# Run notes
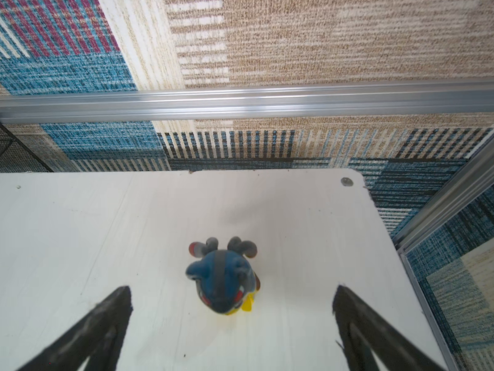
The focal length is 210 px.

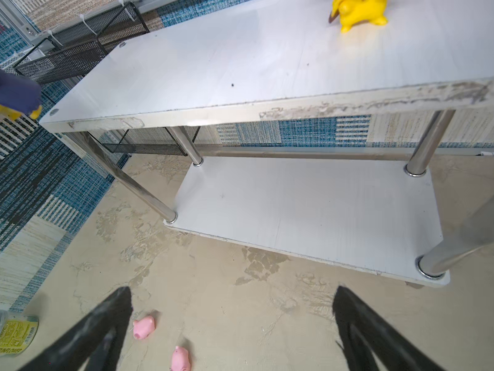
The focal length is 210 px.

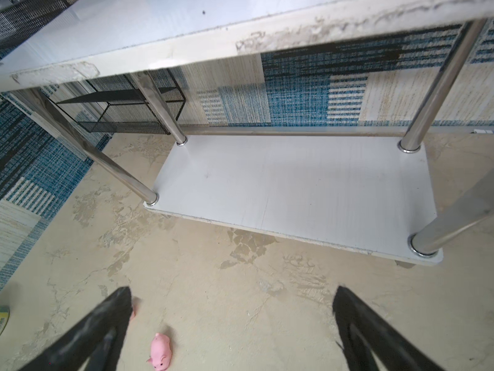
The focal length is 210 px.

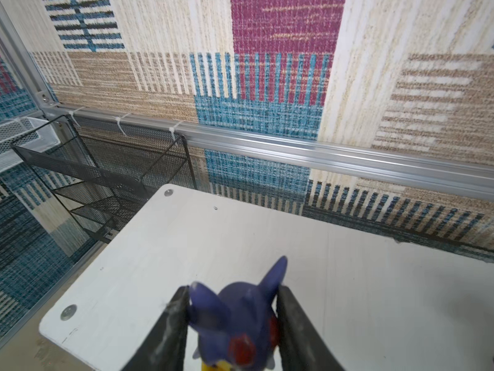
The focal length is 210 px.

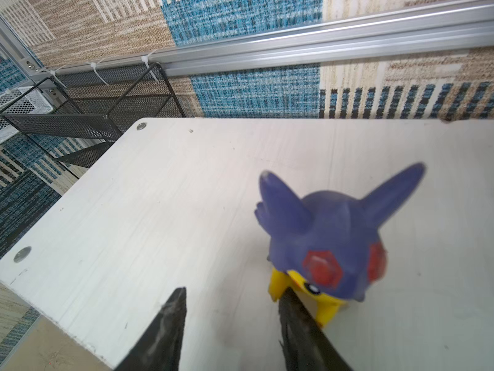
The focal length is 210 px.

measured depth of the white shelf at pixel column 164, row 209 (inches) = 6.2
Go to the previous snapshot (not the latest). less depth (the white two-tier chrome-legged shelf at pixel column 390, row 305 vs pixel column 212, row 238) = white two-tier chrome-legged shelf at pixel column 390, row 305
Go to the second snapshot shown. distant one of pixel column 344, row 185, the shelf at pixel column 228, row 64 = pixel column 344, row 185
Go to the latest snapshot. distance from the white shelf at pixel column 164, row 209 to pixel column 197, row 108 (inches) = 11.6
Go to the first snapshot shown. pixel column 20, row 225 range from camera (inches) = 8.0
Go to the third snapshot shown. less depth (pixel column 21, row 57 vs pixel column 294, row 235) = pixel column 21, row 57
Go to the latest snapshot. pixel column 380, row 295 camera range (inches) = 3.9
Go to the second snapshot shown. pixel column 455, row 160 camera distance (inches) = 17.5
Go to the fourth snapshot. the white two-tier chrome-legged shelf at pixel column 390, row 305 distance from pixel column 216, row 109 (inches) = 13.0
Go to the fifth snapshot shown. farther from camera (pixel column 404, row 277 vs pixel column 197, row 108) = pixel column 197, row 108
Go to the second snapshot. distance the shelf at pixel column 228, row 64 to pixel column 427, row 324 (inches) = 16.7
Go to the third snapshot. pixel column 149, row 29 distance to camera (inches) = 5.4
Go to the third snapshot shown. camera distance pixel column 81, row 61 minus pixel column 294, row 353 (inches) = -6.4
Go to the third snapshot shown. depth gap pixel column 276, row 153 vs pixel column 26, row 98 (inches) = 7.9
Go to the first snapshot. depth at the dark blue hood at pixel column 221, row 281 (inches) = 4.4
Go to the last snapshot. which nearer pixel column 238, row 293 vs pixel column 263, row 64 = pixel column 238, row 293
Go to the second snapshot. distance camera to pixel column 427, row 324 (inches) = 12.7
